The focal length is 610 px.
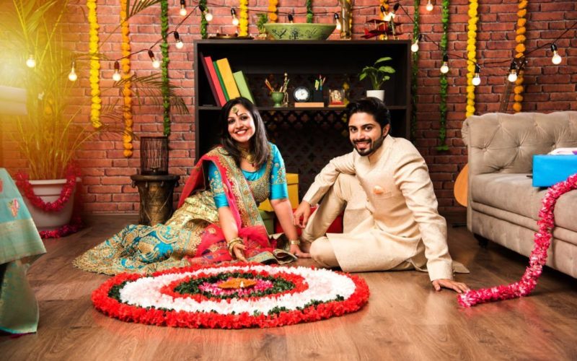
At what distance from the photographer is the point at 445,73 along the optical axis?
16.8ft

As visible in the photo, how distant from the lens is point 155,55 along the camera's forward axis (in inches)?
197

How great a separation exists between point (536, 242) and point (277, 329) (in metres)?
1.31

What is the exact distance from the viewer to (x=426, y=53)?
510cm

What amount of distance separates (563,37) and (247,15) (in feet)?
8.74

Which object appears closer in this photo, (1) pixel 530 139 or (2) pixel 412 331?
(2) pixel 412 331

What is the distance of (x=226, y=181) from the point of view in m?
3.38

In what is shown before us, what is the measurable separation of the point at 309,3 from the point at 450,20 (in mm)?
1196

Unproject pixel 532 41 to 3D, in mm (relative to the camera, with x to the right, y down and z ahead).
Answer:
(2061, -1172, 5117)

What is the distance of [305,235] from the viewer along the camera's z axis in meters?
3.52

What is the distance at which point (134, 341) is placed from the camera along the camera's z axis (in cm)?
202

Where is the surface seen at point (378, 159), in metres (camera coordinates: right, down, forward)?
(0.45, -0.11, 3.06)

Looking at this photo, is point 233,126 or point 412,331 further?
point 233,126

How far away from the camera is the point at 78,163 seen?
505 cm

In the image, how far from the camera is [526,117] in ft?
13.0

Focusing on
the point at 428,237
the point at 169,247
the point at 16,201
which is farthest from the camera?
the point at 169,247

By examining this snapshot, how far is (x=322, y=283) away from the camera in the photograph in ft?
8.61

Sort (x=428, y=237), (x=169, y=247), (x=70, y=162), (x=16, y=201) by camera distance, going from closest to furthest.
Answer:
(x=16, y=201) → (x=428, y=237) → (x=169, y=247) → (x=70, y=162)

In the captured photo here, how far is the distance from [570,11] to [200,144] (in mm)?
3276

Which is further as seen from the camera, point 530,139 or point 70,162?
point 70,162

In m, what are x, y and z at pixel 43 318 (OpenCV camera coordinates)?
(-0.92, 0.52, 2.29)

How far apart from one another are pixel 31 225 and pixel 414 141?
3637mm

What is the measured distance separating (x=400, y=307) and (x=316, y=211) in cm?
118
